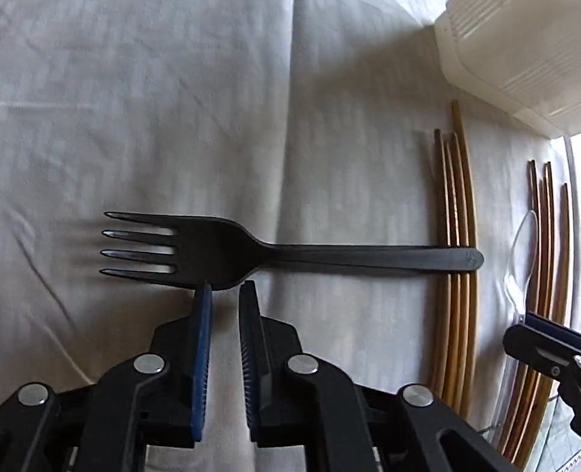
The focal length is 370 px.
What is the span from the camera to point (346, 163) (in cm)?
15.4

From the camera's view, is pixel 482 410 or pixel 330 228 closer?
pixel 330 228

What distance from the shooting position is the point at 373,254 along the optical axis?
0.15 meters

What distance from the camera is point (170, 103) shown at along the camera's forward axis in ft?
0.43

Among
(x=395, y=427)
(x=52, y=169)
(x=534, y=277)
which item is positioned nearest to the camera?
(x=395, y=427)

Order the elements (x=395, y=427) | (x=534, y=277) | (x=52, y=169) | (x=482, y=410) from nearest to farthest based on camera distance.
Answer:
1. (x=395, y=427)
2. (x=52, y=169)
3. (x=482, y=410)
4. (x=534, y=277)

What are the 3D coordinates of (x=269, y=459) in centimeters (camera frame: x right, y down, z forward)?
(-0.4, 9.0, 12.9)

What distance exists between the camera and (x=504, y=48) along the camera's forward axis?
0.14 meters

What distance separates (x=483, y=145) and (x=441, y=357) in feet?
0.38

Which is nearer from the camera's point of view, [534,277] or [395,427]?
[395,427]

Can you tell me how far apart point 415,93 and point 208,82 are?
0.11 metres

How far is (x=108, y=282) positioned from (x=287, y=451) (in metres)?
0.10

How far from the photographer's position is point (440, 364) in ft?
0.52

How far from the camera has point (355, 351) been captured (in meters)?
0.15

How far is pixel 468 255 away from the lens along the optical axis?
16.8 centimetres

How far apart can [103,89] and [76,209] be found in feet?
0.16

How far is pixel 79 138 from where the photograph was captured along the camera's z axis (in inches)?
4.59

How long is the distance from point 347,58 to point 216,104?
71 mm

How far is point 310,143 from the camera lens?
14.9cm

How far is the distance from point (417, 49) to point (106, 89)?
0.16 m

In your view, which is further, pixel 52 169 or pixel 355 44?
pixel 355 44

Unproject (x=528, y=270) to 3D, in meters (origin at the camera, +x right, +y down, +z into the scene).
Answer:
(0.149, 0.024, 0.195)

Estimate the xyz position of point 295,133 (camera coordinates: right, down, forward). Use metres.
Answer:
(0.003, -0.042, 0.147)
